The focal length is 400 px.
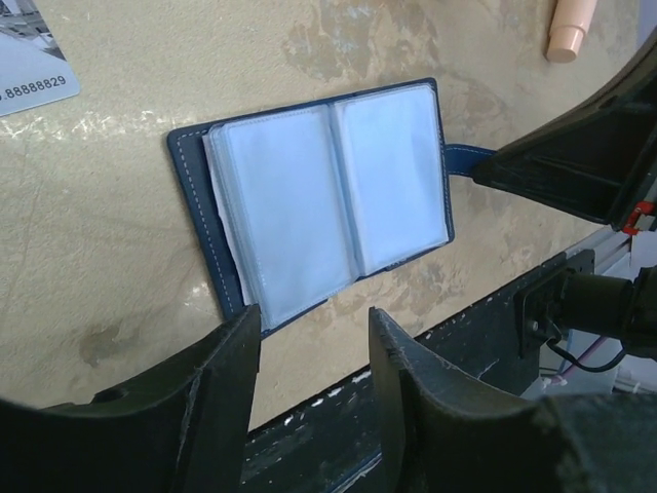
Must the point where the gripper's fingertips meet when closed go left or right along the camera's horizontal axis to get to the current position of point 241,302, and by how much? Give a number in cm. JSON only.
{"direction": "left", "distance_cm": 3.4}

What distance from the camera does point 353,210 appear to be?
0.216 m

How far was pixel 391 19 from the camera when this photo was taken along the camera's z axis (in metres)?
0.233

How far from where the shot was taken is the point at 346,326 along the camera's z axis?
240 millimetres

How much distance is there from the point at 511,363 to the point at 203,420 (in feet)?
1.213

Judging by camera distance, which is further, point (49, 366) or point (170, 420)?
point (49, 366)

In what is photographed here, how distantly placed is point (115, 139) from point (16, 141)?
0.029 metres

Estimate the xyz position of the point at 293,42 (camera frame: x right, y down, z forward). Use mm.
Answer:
(-20, -100, 192)

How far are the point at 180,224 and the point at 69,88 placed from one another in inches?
2.38

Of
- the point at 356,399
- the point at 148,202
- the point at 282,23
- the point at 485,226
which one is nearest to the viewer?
the point at 148,202

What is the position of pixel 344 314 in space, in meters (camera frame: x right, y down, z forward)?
(0.005, 0.038, 0.237)

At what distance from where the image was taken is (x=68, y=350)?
0.476ft

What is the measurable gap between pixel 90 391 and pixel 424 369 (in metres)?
0.133

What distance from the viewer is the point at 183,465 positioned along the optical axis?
7.0 centimetres

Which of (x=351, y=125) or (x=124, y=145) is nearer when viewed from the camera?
(x=124, y=145)

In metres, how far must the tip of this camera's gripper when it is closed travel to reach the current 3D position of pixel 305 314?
0.071

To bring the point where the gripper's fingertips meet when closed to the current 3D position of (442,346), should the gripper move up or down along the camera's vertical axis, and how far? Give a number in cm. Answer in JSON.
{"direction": "down", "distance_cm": 5.0}

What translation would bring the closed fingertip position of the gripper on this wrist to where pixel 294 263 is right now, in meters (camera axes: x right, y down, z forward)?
(-0.012, -0.018, 0.047)

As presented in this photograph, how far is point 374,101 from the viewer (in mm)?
212

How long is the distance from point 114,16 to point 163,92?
2.9 cm

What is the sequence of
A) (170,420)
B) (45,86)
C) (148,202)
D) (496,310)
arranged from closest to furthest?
(170,420), (45,86), (148,202), (496,310)

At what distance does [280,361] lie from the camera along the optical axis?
0.211 meters

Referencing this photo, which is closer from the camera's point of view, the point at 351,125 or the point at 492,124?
the point at 351,125

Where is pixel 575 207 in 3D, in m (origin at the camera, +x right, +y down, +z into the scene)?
(0.140, -0.024, 0.231)

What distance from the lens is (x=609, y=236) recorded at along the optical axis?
567mm

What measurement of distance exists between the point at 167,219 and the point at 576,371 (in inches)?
21.21

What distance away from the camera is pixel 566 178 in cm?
23.0
